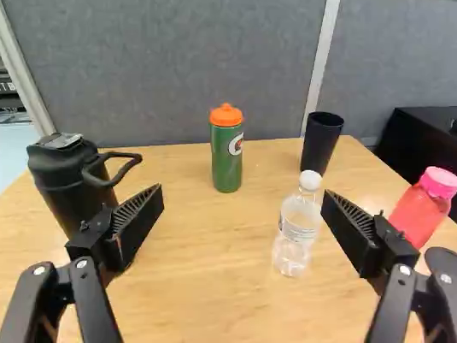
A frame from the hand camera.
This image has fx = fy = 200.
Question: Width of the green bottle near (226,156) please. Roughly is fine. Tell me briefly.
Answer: Around 7 cm, I'd say.

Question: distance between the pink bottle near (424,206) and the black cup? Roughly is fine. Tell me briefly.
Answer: About 23 cm.

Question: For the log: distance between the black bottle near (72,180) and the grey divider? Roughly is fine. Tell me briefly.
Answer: roughly 46 cm

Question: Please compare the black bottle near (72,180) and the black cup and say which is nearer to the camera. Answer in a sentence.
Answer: The black bottle sits closer.

